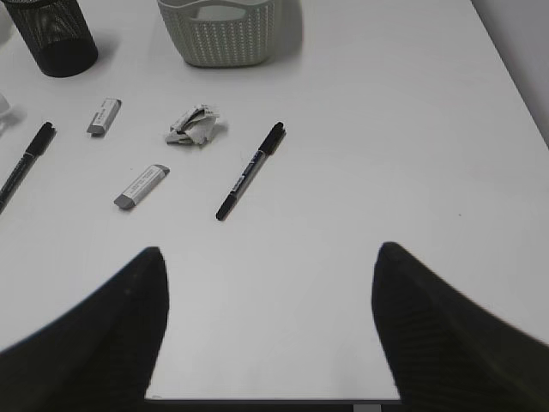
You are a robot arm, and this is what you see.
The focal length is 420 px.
In this image, the depth of point (147, 104) is roughly 51.2 cm.
In camera coordinates, the waste paper at (193, 126) has a depth of 45.0 cm.
Along the optical axis, the pen holder at (54, 35) lies beyond point (249, 204) by 9.6 cm.
